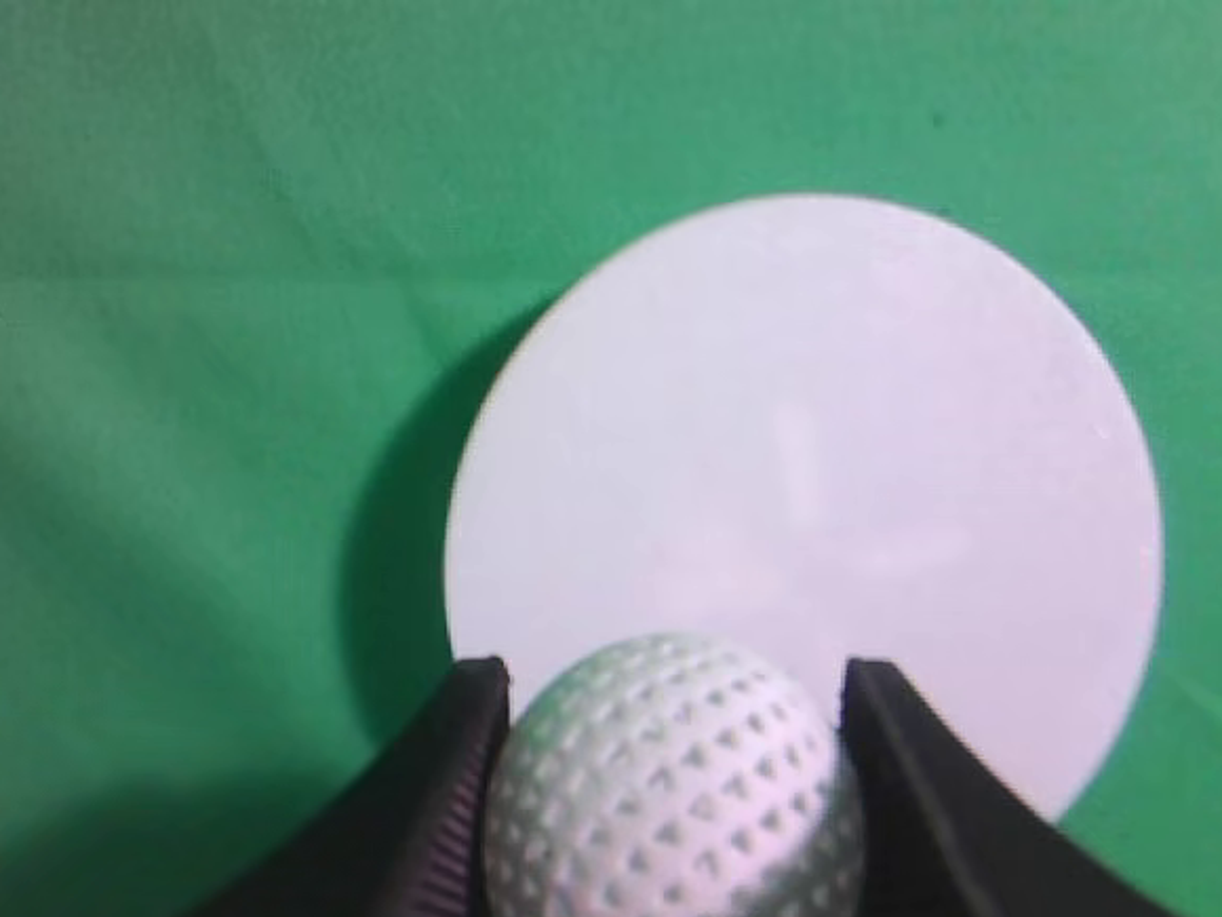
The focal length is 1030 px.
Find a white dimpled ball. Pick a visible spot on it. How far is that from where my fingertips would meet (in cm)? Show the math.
Where the fingertips would meet: at (683, 744), depth ~ 12.0 cm
White dimpled ball: at (677, 818), depth ~ 9.2 cm
Forward = object depth - fingertip depth = 9.2 - 12.0 = -2.8 cm
Right of the fingertips ~ -0.1 cm
Down from the fingertips ~ -0.1 cm
Total distance = sqrt(forward**2 + right**2 + down**2) = sqrt((-2.8)**2 + (-0.1)**2 + (-0.1)**2) = 2.8 cm
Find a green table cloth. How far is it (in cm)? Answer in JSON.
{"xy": [199, 422], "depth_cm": 18.3}
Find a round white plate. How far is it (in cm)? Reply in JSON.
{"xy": [833, 422], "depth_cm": 17.0}
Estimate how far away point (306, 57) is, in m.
0.180
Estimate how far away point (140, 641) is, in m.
0.184
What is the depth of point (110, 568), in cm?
18.4
